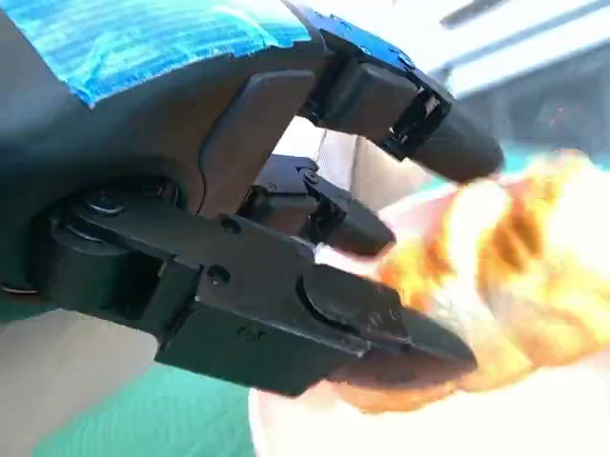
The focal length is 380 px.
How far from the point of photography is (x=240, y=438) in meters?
0.267

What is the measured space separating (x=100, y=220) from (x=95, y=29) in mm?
28

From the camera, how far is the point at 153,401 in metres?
0.343

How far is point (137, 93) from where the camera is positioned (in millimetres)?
53

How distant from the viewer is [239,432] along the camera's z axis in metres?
0.271

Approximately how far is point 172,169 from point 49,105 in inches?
0.83

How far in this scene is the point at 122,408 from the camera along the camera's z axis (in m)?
0.354

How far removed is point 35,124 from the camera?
0.048 m

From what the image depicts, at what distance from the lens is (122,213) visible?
2.34 inches

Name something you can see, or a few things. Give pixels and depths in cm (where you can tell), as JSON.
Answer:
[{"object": "blurred bread", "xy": [519, 268]}, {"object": "bowl", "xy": [457, 433], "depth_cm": 20.0}]

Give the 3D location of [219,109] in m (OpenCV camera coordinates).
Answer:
(-0.014, -0.021, 0.064)

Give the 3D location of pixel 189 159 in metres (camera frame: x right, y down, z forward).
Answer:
(-0.021, -0.013, 0.067)

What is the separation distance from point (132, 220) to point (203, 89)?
24 millimetres

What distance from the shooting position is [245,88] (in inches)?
2.50
